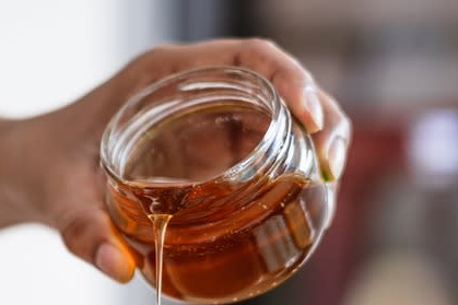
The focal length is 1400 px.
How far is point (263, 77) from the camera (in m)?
0.509
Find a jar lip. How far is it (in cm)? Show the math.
Location: (181, 78)
Endpoints: (103, 132), (280, 110)
Apparent size = √((280 − 103)² + (132 − 110)²) = 178 px
Actual size ≈ 6.2 cm
Depth = focal length × actual size ÷ apparent size = 1400 × 6.2 ÷ 178 = 48.8 cm
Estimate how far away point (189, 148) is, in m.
0.539
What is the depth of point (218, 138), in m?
0.534
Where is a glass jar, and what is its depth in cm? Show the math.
Location: (214, 184)
Endpoints: (153, 85), (276, 284)
Apparent size = √((276 − 153)² + (284 − 85)²) = 234 px
Actual size ≈ 8.3 cm
Depth = focal length × actual size ÷ apparent size = 1400 × 8.3 ÷ 234 = 49.7 cm
